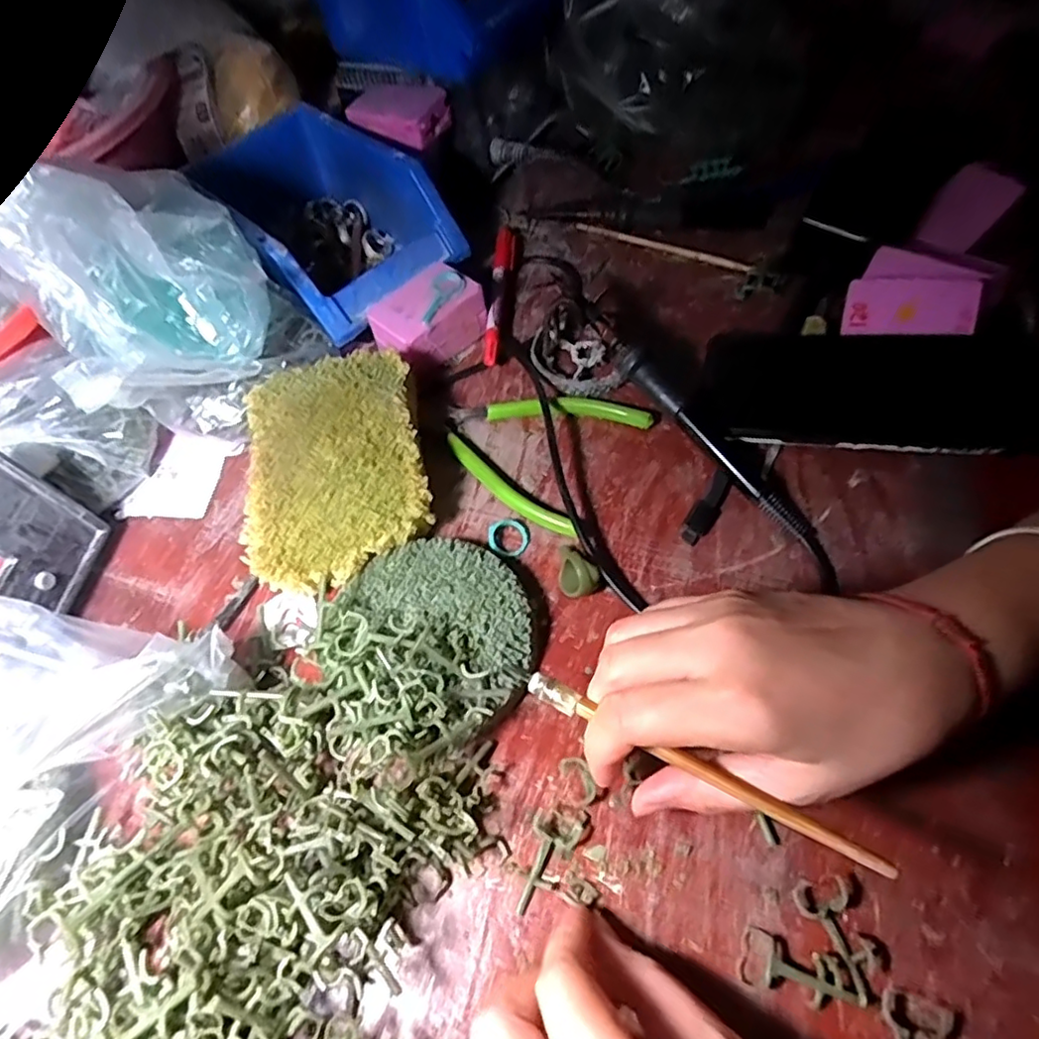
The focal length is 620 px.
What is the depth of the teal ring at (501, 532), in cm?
34.7
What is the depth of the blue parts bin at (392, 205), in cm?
44.7
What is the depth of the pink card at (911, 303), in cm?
37.3
